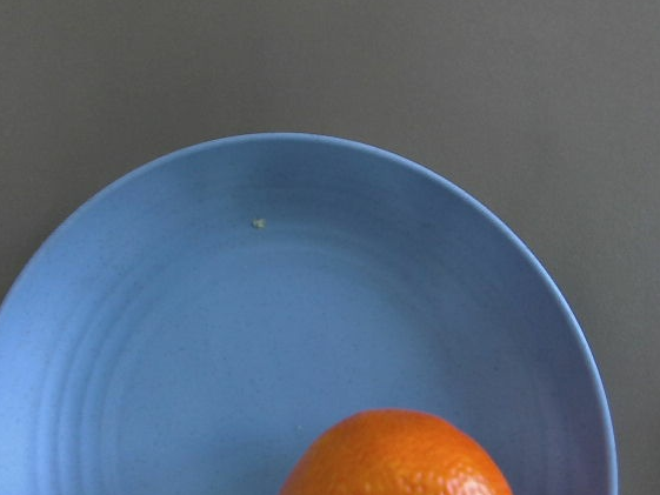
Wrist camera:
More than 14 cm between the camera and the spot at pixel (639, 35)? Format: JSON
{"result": true}
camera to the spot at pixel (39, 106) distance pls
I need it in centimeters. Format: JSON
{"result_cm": 25.2}
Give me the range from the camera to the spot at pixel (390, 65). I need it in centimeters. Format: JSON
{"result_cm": 23.2}
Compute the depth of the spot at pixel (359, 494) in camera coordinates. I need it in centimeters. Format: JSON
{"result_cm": 13.9}
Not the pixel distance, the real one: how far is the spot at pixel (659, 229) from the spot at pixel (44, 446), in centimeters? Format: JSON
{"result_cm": 24.9}
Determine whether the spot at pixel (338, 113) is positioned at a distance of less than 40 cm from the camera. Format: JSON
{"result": true}
